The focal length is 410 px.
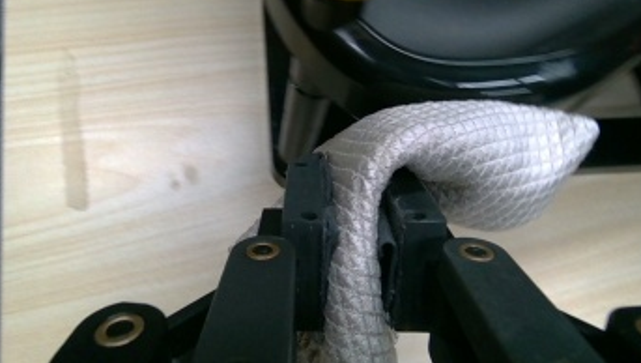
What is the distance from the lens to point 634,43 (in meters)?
0.116

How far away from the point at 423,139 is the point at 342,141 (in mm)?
19

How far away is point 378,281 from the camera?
0.274ft

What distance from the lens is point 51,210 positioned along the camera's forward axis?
17.8 centimetres

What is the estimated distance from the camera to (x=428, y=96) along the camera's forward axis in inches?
3.62

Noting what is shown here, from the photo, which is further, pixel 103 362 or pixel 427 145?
pixel 427 145

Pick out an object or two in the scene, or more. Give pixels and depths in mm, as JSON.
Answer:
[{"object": "folded white cloth", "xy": [464, 163], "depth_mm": 92}]

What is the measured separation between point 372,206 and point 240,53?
16.2 cm

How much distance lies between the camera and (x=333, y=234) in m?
0.084

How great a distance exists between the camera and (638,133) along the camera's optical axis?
0.236m

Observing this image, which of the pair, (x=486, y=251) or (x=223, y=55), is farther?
(x=223, y=55)

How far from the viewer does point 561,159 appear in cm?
9.6

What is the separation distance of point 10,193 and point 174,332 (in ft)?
0.539

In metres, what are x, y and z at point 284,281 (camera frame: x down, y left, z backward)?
(0.016, 0.006, -0.065)

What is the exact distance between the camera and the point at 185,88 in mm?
208

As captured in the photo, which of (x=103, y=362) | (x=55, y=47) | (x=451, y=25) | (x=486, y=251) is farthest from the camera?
(x=55, y=47)

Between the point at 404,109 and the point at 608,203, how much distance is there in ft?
0.622

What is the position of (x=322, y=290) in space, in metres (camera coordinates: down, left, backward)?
(0.022, 0.000, -0.082)
